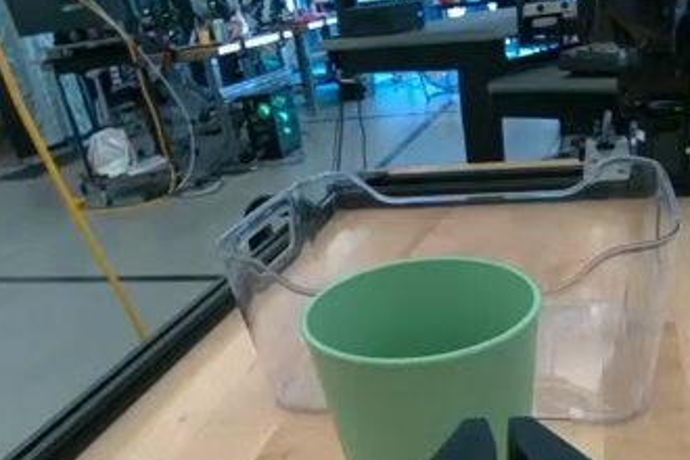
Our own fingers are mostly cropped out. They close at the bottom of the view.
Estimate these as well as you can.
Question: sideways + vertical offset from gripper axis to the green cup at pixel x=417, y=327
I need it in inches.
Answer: Left: 0.6 inches; down: 1.7 inches

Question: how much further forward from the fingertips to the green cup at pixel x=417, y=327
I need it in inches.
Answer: 6.7 inches

